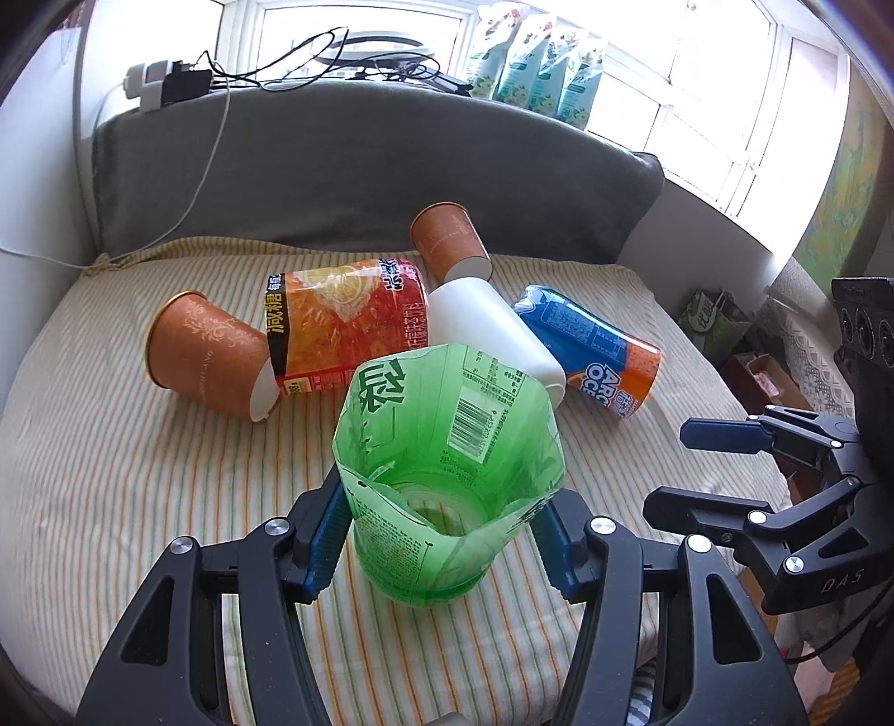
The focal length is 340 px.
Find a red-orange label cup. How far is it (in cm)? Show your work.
Location: (445, 238)
Opposite edges: (423, 260), (477, 234)
Size in pixels = sqrt((477 - 423)^2 + (260 - 234)^2) = 60 px
Actual size ≈ 5.9 cm
Depth = focal length * actual size / size in pixels = 340 * 5.9 / 60 = 33.4 cm
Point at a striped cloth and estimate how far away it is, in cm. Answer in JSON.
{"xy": [411, 661], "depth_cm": 12.2}
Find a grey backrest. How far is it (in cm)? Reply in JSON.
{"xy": [327, 165], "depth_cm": 32.4}
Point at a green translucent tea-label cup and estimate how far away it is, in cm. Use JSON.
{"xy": [448, 449], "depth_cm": 12.3}
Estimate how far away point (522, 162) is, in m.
0.375
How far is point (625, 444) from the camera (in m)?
0.241
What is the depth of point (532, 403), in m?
0.102
